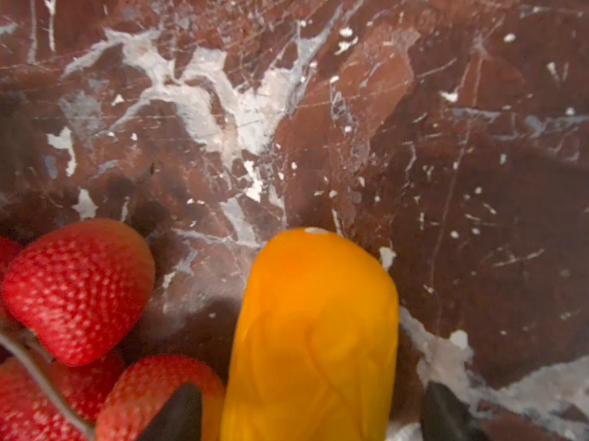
* **depth reading for the berries at x=77, y=287 (centimetres):** 11
* **depth reading for pixel x=140, y=303 (centimetres):** 12
* **depth reading for pixel x=387, y=92 (centimetres):** 11
* **depth reading for pixel x=178, y=52 (centimetres):** 13
